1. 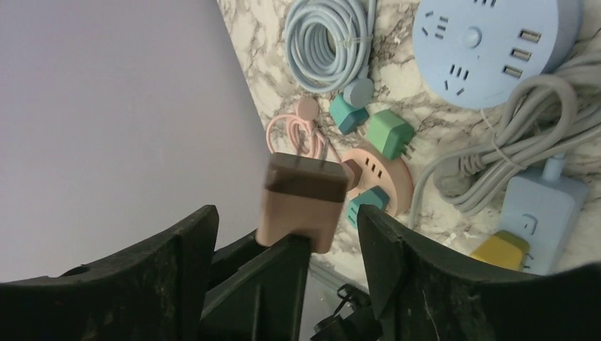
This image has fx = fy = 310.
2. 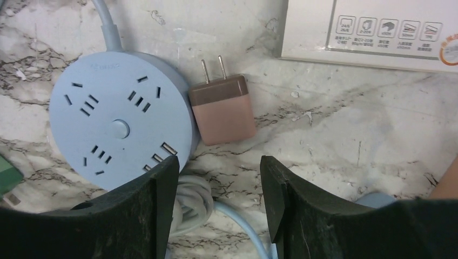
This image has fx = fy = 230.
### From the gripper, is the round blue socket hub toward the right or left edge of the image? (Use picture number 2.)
left

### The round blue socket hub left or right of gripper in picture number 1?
right

